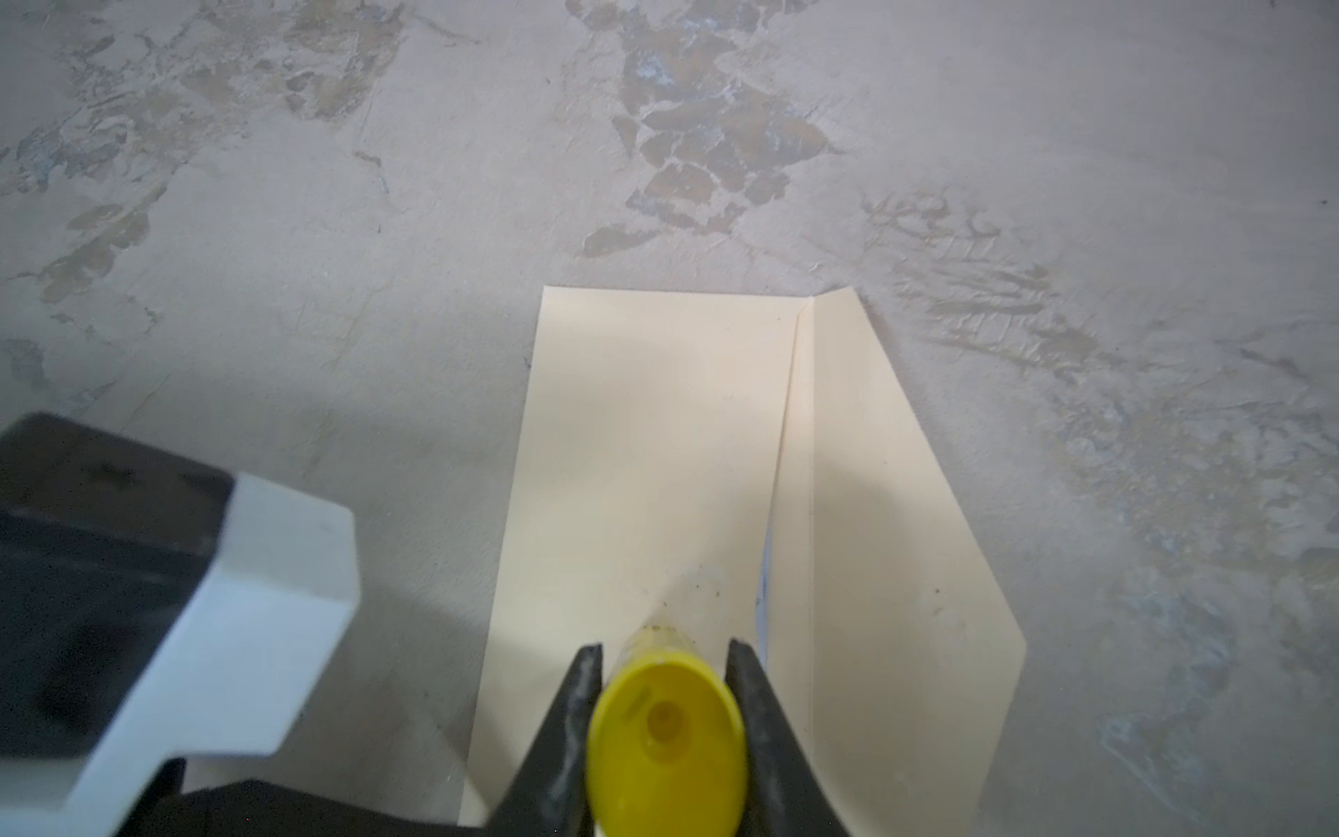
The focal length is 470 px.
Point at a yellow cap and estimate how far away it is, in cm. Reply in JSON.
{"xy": [667, 757], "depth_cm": 6.9}
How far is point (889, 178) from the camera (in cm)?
19.9
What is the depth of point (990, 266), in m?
0.184
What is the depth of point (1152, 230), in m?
0.182
